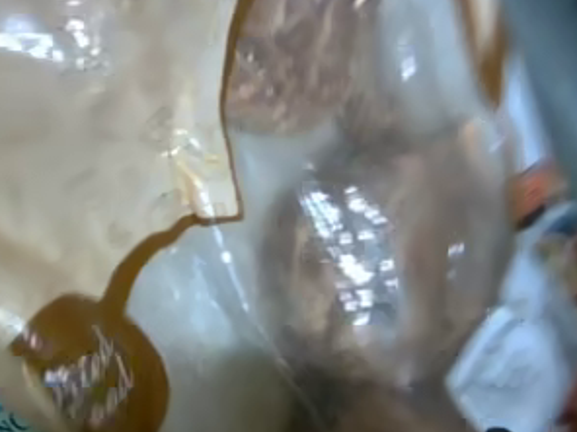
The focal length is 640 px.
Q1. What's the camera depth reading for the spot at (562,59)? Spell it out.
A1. Seven inches

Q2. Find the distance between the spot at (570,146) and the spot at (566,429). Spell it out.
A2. Three inches

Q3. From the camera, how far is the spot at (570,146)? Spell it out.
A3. Seven inches

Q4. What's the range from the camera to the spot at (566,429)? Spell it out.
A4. Seven inches

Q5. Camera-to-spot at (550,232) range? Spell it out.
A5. Seven inches

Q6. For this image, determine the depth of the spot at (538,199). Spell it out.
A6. Seven inches

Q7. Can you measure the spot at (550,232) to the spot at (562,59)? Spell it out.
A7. Two inches

